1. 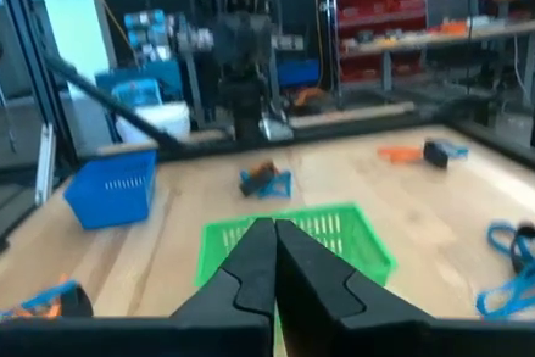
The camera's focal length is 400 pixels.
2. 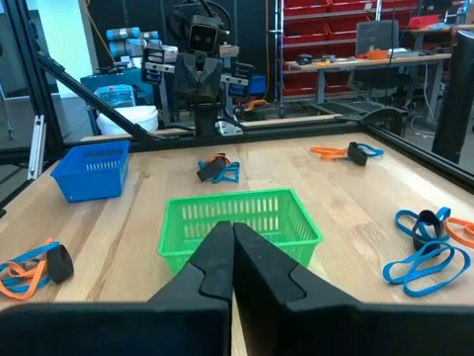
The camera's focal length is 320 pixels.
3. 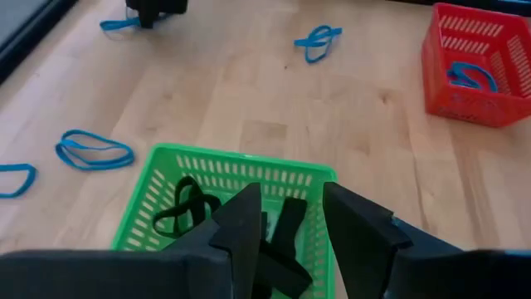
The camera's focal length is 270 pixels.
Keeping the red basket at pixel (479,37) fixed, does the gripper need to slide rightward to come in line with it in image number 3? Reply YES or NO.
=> YES
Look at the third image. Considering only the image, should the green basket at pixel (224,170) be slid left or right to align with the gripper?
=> right
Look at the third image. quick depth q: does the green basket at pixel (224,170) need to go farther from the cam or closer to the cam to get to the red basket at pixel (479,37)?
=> farther
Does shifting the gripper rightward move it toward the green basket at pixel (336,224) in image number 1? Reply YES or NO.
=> YES
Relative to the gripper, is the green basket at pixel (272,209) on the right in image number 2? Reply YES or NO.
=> YES
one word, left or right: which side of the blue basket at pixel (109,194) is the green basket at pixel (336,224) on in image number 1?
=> right
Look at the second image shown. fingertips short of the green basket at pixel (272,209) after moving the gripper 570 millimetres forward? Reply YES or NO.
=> NO
